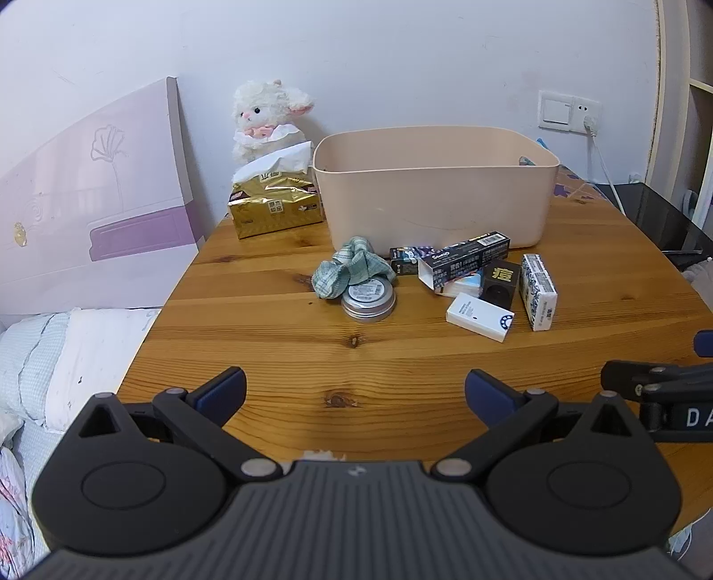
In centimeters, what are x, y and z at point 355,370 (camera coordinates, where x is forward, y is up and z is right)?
(28.1, -7.0, -0.2)

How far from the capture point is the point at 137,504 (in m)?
0.041

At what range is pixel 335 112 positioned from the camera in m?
0.619

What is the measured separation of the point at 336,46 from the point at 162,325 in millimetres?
584

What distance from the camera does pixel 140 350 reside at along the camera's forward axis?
322 millimetres

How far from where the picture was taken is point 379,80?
1.882 feet

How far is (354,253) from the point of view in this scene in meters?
0.352

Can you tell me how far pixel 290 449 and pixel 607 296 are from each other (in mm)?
371

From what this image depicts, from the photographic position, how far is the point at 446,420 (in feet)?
0.767

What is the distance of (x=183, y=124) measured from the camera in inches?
24.20

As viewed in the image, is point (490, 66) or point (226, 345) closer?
point (226, 345)

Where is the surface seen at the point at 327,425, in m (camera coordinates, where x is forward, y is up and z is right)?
(0.241, -0.105, -0.023)

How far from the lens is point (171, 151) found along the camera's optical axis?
0.577 m

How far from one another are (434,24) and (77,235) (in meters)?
1.016

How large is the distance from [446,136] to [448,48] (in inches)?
9.80

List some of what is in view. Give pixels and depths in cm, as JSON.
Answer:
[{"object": "beige bin", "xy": [437, 196], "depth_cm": 33.1}, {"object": "green checked cloth", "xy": [352, 268], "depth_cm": 32.0}, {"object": "round tin", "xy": [369, 298], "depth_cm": 32.1}]

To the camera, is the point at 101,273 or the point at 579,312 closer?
the point at 579,312

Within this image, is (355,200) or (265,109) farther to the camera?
(265,109)
